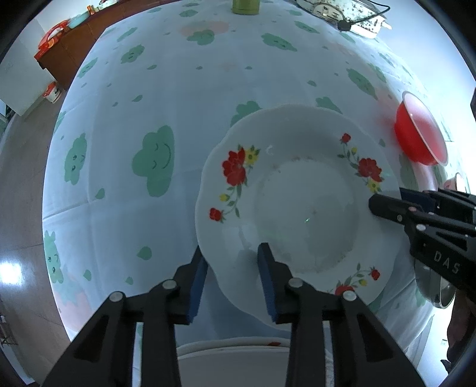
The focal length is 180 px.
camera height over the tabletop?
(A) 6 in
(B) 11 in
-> A
